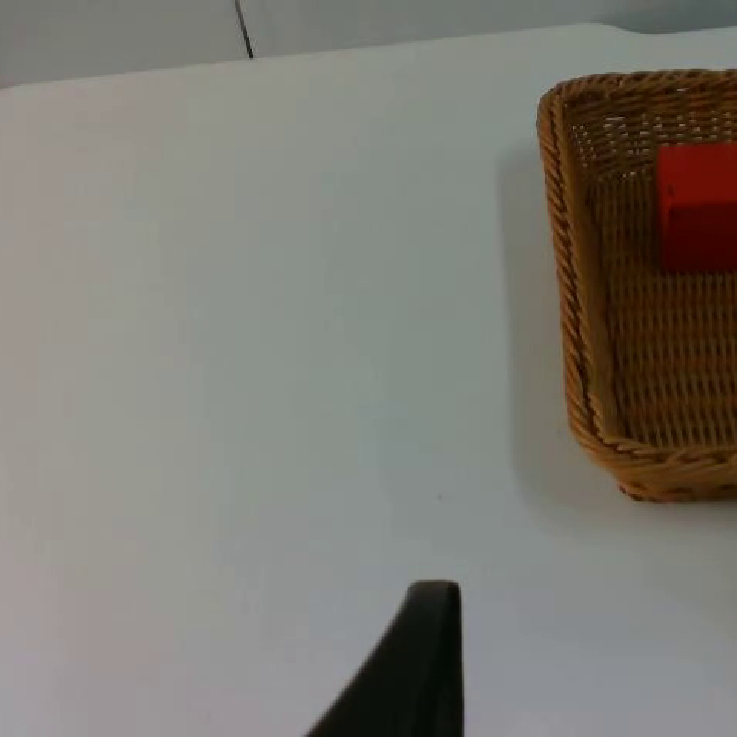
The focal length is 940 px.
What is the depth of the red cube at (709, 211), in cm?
52.5
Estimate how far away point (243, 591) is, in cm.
44.2
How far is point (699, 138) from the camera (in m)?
0.599
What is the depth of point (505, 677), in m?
0.410
